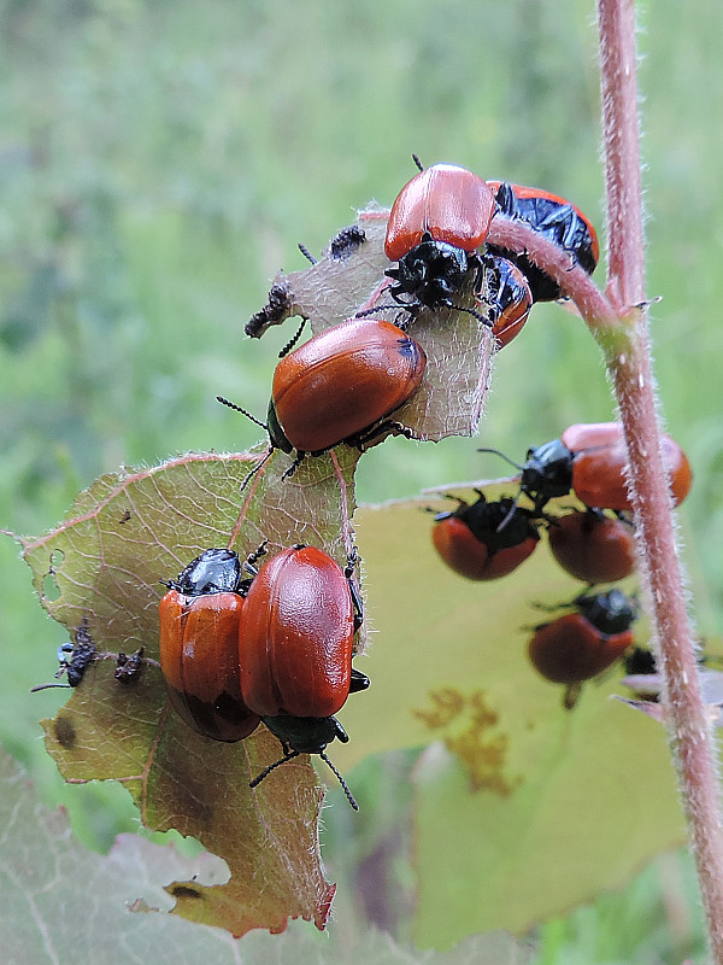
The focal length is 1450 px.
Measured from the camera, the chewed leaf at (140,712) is 5.9 cm away.
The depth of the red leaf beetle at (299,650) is 6.0 cm.
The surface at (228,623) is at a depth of 6.2 cm.
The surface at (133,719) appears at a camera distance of 5.9 cm.
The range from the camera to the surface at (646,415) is 5.8 cm.
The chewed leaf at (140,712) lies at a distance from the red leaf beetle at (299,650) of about 0.7 cm.
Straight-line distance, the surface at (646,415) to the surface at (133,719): 2.4 cm.
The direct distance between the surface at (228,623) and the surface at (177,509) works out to 0.6 cm.
